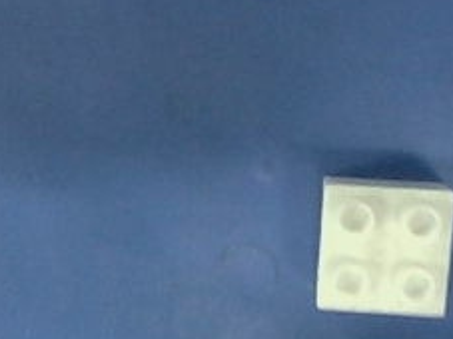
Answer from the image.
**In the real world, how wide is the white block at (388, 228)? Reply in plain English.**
That'd be about 3.3 cm.

